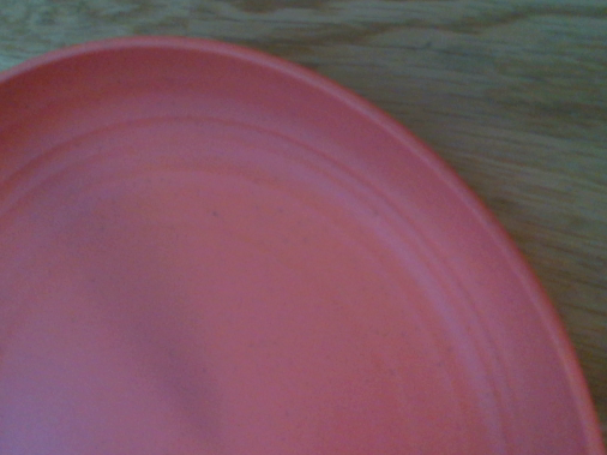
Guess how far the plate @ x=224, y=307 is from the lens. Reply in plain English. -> The depth is 6.8 inches.
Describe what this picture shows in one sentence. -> A close-up view of part of an empty, round, reddish-pink plate with ringed ridges, sitting on a surface with visible wood grain.
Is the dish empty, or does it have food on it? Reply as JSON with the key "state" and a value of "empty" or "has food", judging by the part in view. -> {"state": "empty"}
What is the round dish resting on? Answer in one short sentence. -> It is resting on a wooden surface.
